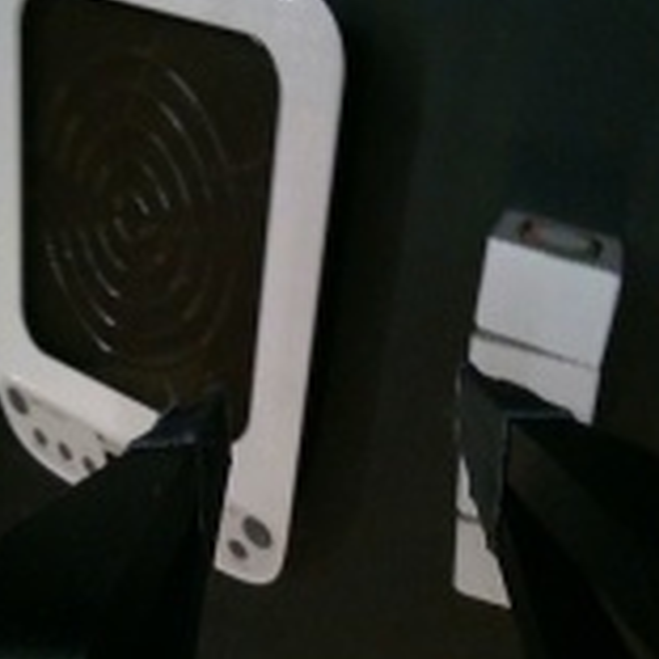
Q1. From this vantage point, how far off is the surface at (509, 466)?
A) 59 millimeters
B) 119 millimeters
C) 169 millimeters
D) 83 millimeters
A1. B

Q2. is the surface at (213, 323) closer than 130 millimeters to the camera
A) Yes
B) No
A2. B

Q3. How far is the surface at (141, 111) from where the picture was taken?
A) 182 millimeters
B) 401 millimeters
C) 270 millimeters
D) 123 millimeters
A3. C

